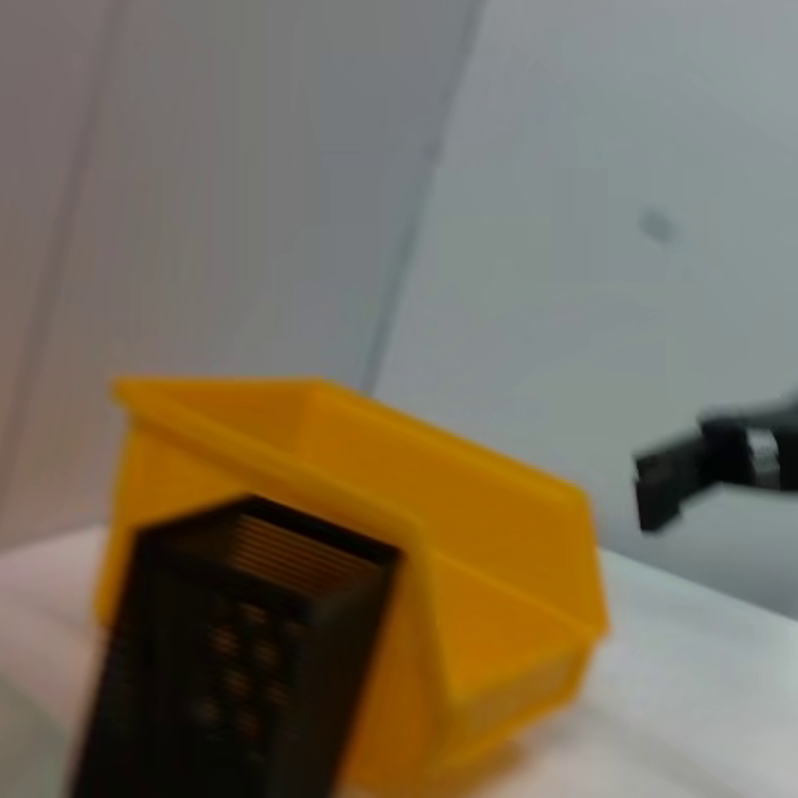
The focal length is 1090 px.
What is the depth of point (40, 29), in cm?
48.1
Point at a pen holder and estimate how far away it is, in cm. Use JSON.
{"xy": [228, 657], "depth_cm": 35.2}
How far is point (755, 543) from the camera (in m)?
0.87
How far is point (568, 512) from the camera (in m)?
0.53
